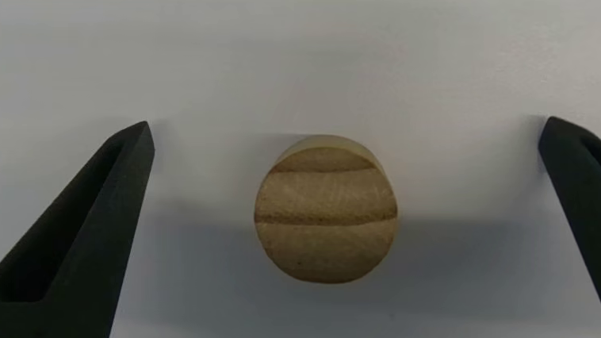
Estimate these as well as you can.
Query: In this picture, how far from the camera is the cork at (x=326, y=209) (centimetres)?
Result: 11.3 cm
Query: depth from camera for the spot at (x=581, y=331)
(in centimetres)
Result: 13.7 cm
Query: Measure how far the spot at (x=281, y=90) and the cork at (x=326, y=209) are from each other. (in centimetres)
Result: 3.5 cm
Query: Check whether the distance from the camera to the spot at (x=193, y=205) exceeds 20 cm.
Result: no
